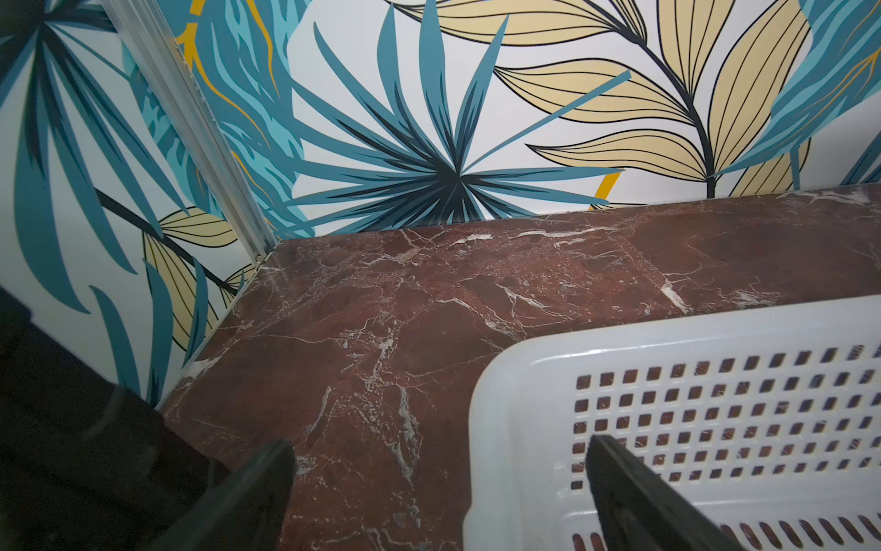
Should the TCP slide left or right to align with the basket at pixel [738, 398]?
Answer: right
Along the gripper's pointing direction, how far is the fingertip plane from the basket?
Answer: around 3.9 cm
